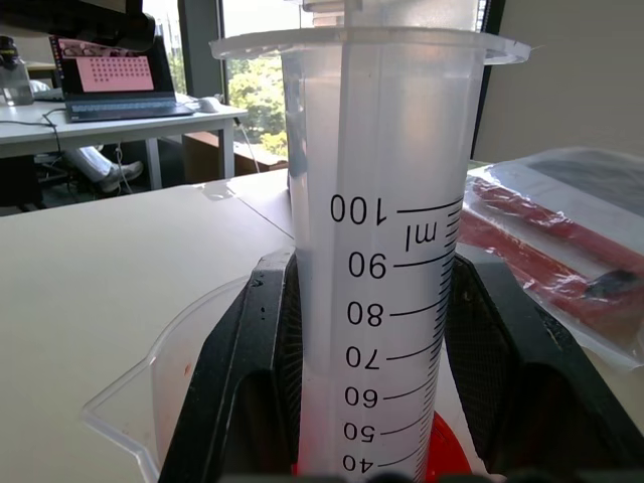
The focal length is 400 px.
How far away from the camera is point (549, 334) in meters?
0.061

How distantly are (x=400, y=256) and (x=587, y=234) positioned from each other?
0.972ft

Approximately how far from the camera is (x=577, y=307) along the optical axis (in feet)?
0.914

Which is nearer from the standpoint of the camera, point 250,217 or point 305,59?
point 305,59

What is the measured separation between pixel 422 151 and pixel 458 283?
0.094 feet

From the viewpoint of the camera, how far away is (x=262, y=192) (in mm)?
556

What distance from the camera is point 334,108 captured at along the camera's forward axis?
0.067 metres

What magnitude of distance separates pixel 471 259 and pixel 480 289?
0.010m

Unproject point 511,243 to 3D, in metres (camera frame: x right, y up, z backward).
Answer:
(0.158, -0.001, -0.324)

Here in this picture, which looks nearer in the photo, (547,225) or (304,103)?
(304,103)

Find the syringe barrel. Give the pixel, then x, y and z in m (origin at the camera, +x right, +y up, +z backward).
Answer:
[377,201], at (0.010, 0.007, -0.068)

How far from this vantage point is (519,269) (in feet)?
1.034

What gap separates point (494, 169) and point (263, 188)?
1.014ft

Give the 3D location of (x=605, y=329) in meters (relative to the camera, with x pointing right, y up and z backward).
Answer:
(0.189, -0.058, -0.260)

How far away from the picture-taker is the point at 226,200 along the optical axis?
20.70 inches

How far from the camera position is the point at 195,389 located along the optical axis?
0.192ft

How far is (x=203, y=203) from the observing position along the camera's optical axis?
1.691ft

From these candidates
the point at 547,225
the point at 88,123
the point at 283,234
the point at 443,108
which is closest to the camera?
the point at 443,108
